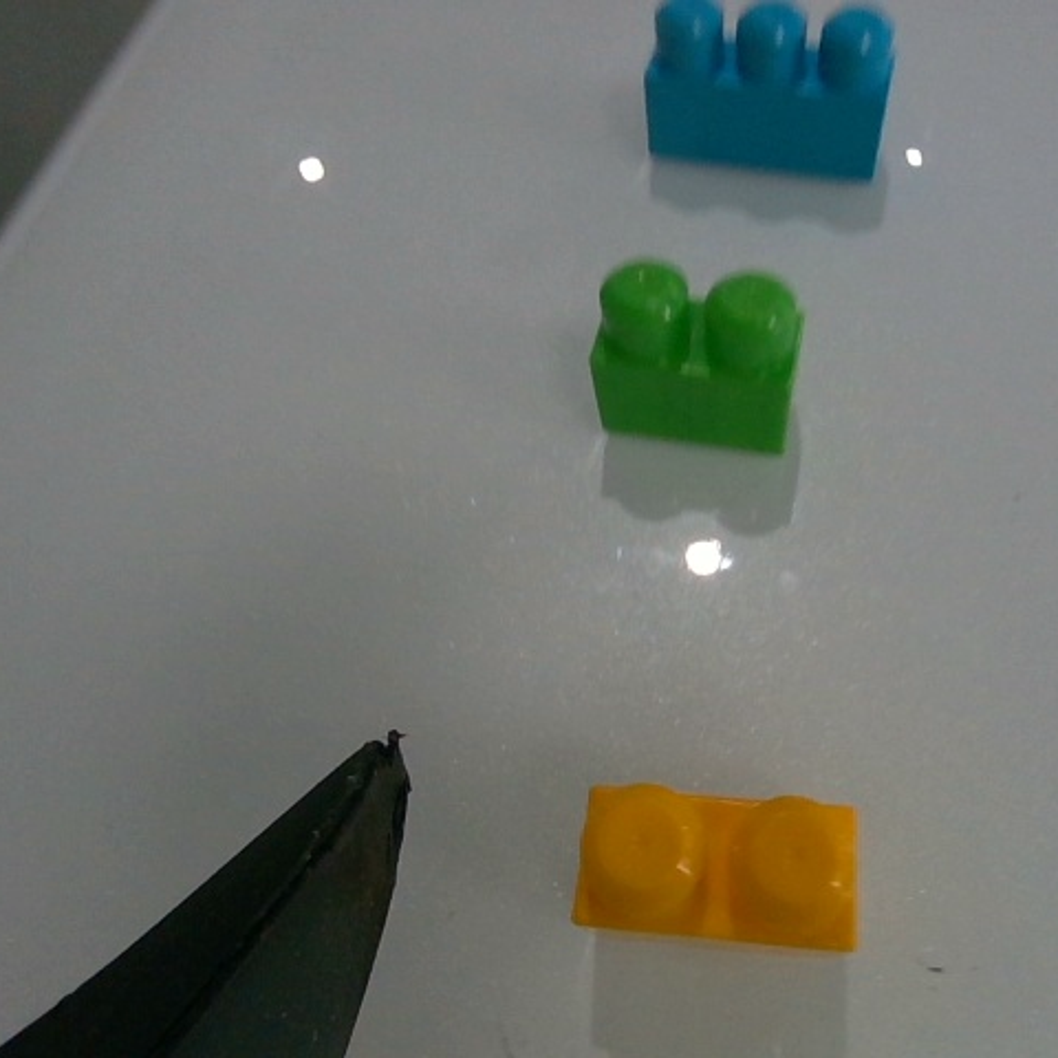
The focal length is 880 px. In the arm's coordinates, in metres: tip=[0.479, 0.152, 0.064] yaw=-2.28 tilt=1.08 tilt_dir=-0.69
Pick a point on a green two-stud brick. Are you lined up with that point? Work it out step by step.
Green two-stud brick: pixel (697, 360)
Where the gripper would land if it went straight down: (707, 892)
Offset right in the picture ≈ 0.000 m
Offset up in the picture ≈ 0.155 m
Picture right, in the arm's axes = (cos(yaw), sin(yaw)) = (cos(-2.28), sin(-2.28)) = (-0.651, -0.759)
Picture up, in the arm's axes = (-sin(yaw), cos(yaw)) = (0.759, -0.651)
Move = offset right · picture right + offset up · picture up = 0.000 · (-0.651, -0.759) + 0.155 · (0.759, -0.651) = (0.118, -0.101) m
New position = tip + move = (0.479, 0.152) + (0.118, -0.101) = (0.597, 0.051) m
Distance to move = √(0.118² + (-0.101)²) = 0.155 m
Lined up (within 0.02 m)? 0.155 ≥ 0.02, so no
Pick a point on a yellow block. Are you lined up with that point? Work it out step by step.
Yellow block: pixel (719, 871)
Where the gripper would land if it went straight down: (707, 892)
Offset right in the picture ≈ 0.002 m
Offset up in the picture ≈ 0.005 m
Picture right, in the arm's axes = (cos(yaw), sin(yaw)) = (cos(-2.28), sin(-2.28)) = (-0.651, -0.759)
Picture up, in the arm's axes = (-sin(yaw), cos(yaw)) = (0.759, -0.651)
Move = offset right · picture right + offset up · picture up = 0.002 · (-0.651, -0.759) + 0.005 · (0.759, -0.651) = (0.002, -0.005) m
New position = tip + move = (0.479, 0.152) + (0.002, -0.005) = (0.481, 0.147) m
Distance to move = √(0.002² + (-0.005)²) = 0.005 m
Lined up (within 0.02 m)? 0.005 < 0.02, so yes
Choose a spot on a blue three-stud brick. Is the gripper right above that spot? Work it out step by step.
Blue three-stud brick: pixel (770, 91)
Where the gripper would land if it went straight down: (707, 892)
Offset right in the picture ≈ 0.030 m
Offset up in the picture ≈ 0.292 m
Picture right, in the arm's axes = (cos(yaw), sin(yaw)) = (cos(-2.28), sin(-2.28)) = (-0.651, -0.759)
Picture up, in the arm's axes = (-sin(yaw), cos(yaw)) = (0.759, -0.651)
Move = offset right · picture right + offset up · picture up = 0.030 · (-0.651, -0.759) + 0.292 · (0.759, -0.651) = (0.202, -0.213) m
New position = tip + move = (0.479, 0.152) + (0.202, -0.213) = (0.681, -0.061) m
Distance to move = √(0.202² + (-0.213)²) = 0.294 m
Lined up (within 0.02 m)? 0.294 ≥ 0.02, so no
